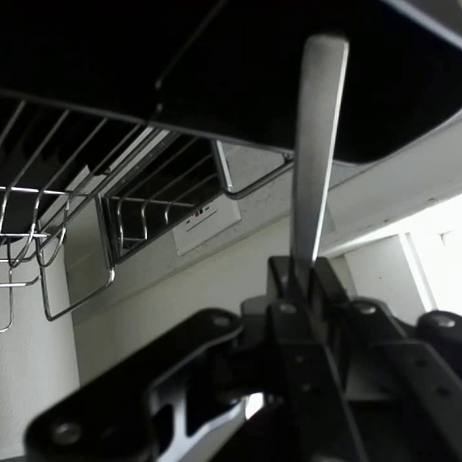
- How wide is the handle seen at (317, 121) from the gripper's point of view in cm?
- 1.1 cm
